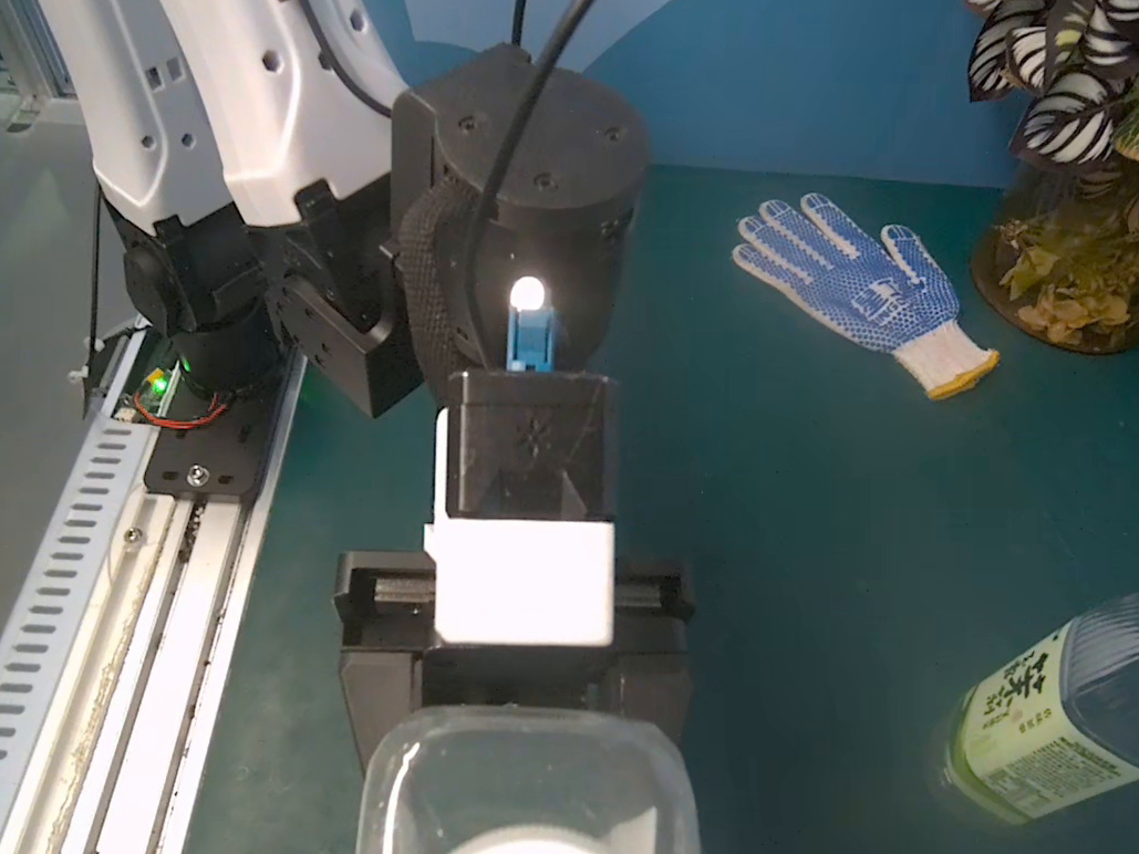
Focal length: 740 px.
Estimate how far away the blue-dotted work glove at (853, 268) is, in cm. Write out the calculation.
Actual span ≈ 23.0 cm
Endpoints: (761, 205), (995, 365)
Span in the image = √((995 - 761)² + (365 - 205)²) = 283 px
Depth = focal length · actual span / span in the image = 740 · 23.0 / 283 = 60.1 cm
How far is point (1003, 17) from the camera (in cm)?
46.5
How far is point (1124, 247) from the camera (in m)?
0.529
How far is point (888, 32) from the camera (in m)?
0.605
